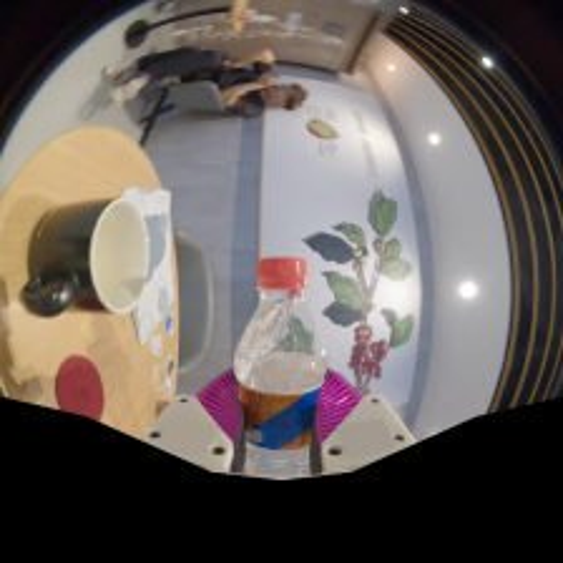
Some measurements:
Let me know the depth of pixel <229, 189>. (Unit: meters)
1.262
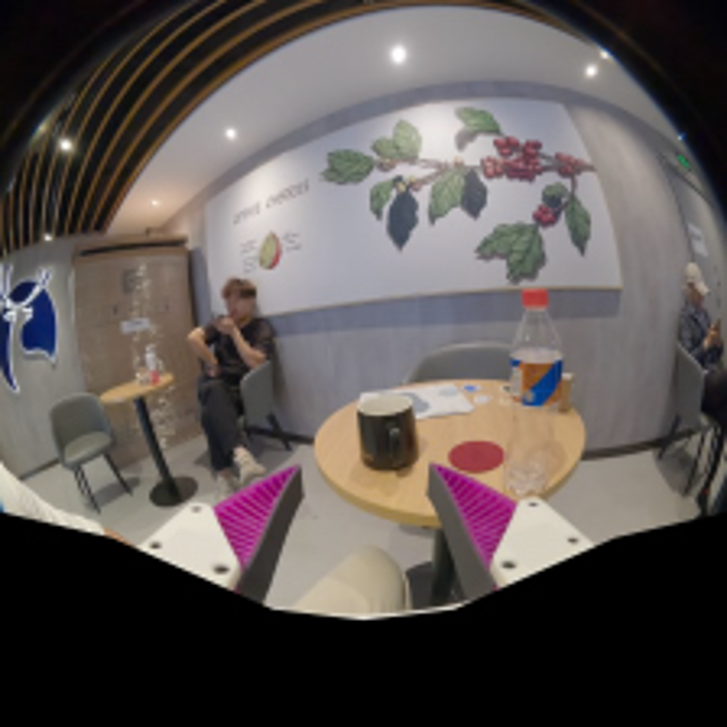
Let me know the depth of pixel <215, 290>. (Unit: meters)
2.119
